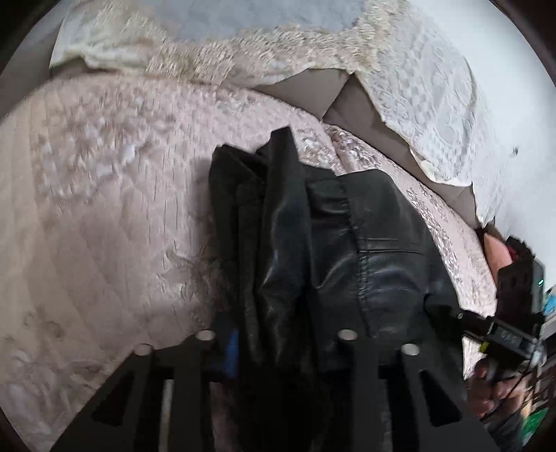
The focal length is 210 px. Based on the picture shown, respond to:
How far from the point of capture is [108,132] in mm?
153

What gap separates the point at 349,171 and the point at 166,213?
0.334 meters

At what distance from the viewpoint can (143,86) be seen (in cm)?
22.6

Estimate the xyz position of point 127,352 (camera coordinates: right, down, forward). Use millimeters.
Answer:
(-82, 64, 84)

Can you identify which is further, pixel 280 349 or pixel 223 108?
pixel 223 108

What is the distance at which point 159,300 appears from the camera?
110 millimetres

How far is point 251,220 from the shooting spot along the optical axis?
130 millimetres

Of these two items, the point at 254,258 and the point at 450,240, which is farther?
the point at 450,240

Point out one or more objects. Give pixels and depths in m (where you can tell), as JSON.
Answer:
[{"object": "black leather-like garment", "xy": [313, 243]}, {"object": "pink quilted sofa cover", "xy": [104, 208], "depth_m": 0.119}]

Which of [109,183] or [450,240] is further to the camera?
[450,240]

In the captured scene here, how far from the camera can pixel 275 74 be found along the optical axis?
32.0cm

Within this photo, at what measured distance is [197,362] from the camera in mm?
60

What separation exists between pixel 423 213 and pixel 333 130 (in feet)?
0.961

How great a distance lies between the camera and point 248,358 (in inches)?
3.75

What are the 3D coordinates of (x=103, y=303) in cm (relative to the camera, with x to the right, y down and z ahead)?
(-10.0, 3.9, 9.1)

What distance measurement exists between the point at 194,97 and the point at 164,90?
52 mm

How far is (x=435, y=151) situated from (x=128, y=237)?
734 millimetres

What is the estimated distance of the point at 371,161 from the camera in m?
0.430
